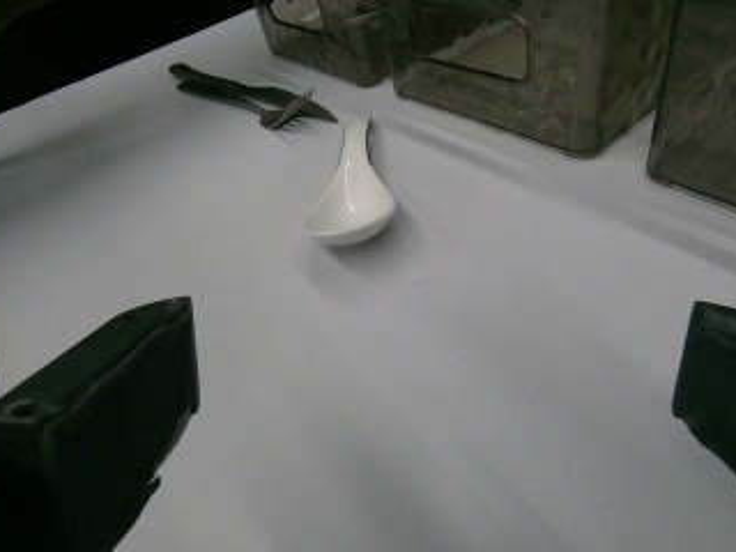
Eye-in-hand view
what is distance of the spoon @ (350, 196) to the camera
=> 24.6 cm
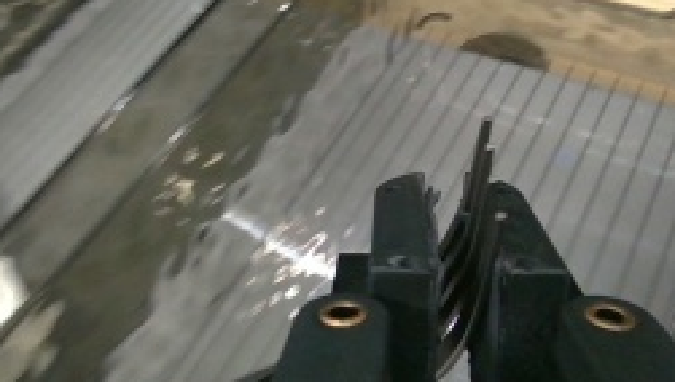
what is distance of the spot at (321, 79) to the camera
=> 23.5 cm
